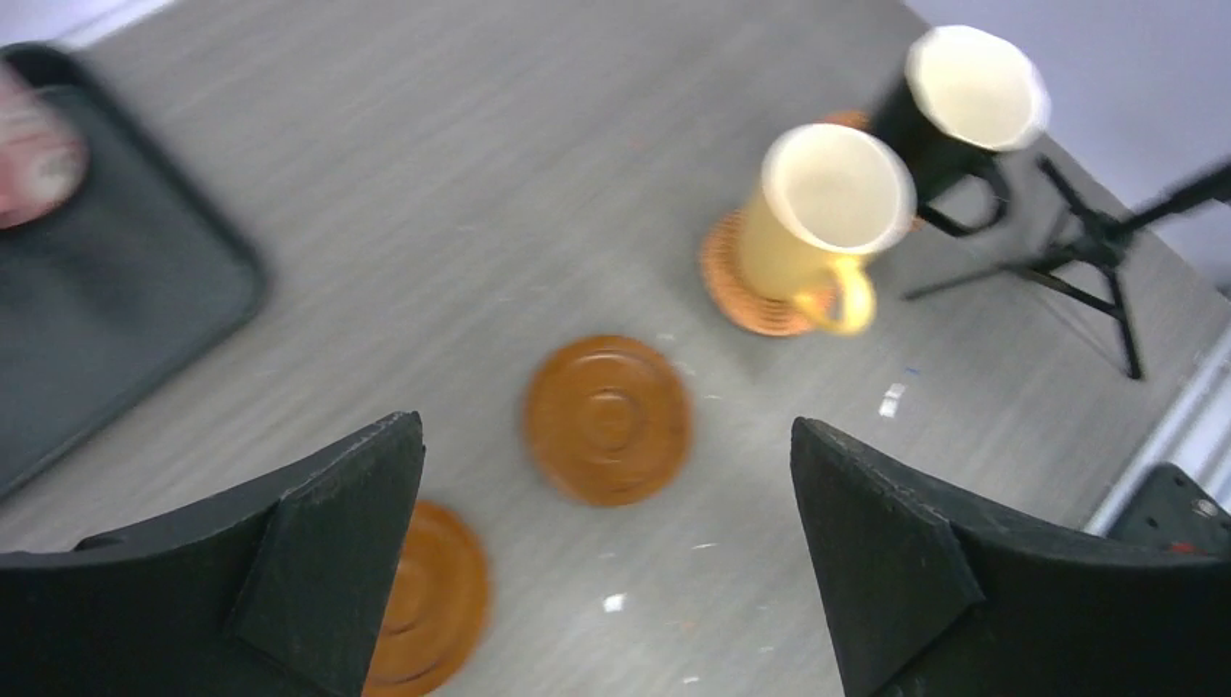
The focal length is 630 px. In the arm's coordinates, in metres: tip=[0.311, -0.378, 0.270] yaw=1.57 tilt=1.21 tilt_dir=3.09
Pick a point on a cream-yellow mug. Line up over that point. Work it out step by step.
Cream-yellow mug: pixel (831, 202)
Where the gripper would land: (553, 513)
Error right in the picture ≈ 0.154 m
Error up in the picture ≈ 0.174 m
Picture right, in the arm's axes = (cos(yaw), sin(yaw)) = (cos(1.57), sin(1.57)) = (0.001, 1.000)
Picture up, in the arm's axes = (-sin(yaw), cos(yaw)) = (-1.000, 0.001)
Move = error right * picture right + error up * picture up = 0.154 * (0.001, 1.000) + 0.174 * (-1.000, 0.001) = (-0.174, 0.154) m
Goal = tip + move = (0.311, -0.378) + (-0.174, 0.154) = (0.137, -0.224) m
Length of the move = sqrt((-0.174)^2 + 0.154^2) = 0.232 m
Lined up to begin with (within 0.02 m)? 0.232 >= 0.02, so no
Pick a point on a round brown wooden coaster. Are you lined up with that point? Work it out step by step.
Round brown wooden coaster: pixel (608, 420)
Where the gripper would land: (553, 513)
Error right in the picture ≈ 0.032 m
Error up in the picture ≈ 0.057 m
Picture right, in the arm's axes = (cos(yaw), sin(yaw)) = (cos(1.57), sin(1.57)) = (0.001, 1.000)
Picture up, in the arm's axes = (-sin(yaw), cos(yaw)) = (-1.000, 0.001)
Move = error right * picture right + error up * picture up = 0.032 * (0.001, 1.000) + 0.057 * (-1.000, 0.001) = (-0.057, 0.032) m
Goal = tip + move = (0.311, -0.378) + (-0.057, 0.032) = (0.254, -0.346) m
Length of the move = sqrt((-0.057)^2 + 0.032^2) = 0.065 m
Lined up (within 0.02 m)? 0.065 >= 0.02, so no
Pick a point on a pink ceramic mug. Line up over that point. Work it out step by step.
Pink ceramic mug: pixel (39, 138)
Where the gripper would land: (553, 513)
Error right in the picture ≈ -0.311 m
Error up in the picture ≈ 0.205 m
Picture right, in the arm's axes = (cos(yaw), sin(yaw)) = (cos(1.57), sin(1.57)) = (0.001, 1.000)
Picture up, in the arm's axes = (-sin(yaw), cos(yaw)) = (-1.000, 0.001)
Move = error right * picture right + error up * picture up = -0.311 * (0.001, 1.000) + 0.205 * (-1.000, 0.001) = (-0.205, -0.311) m
Goal = tip + move = (0.311, -0.378) + (-0.205, -0.311) = (0.106, -0.689) m
Length of the move = sqrt((-0.205)^2 + (-0.311)^2) = 0.372 m
Lined up to begin with (within 0.02 m)? 0.372 >= 0.02, so no
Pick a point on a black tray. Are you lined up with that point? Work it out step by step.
Black tray: pixel (129, 272)
Where the gripper would land: (553, 513)
Error right in the picture ≈ -0.269 m
Error up in the picture ≈ 0.140 m
Picture right, in the arm's axes = (cos(yaw), sin(yaw)) = (cos(1.57), sin(1.57)) = (0.001, 1.000)
Picture up, in the arm's axes = (-sin(yaw), cos(yaw)) = (-1.000, 0.001)
Move = error right * picture right + error up * picture up = -0.269 * (0.001, 1.000) + 0.140 * (-1.000, 0.001) = (-0.140, -0.269) m
Goal = tip + move = (0.311, -0.378) + (-0.140, -0.269) = (0.171, -0.647) m
Length of the move = sqrt((-0.140)^2 + (-0.269)^2) = 0.303 m
Lined up (within 0.02 m)? 0.303 >= 0.02, so no
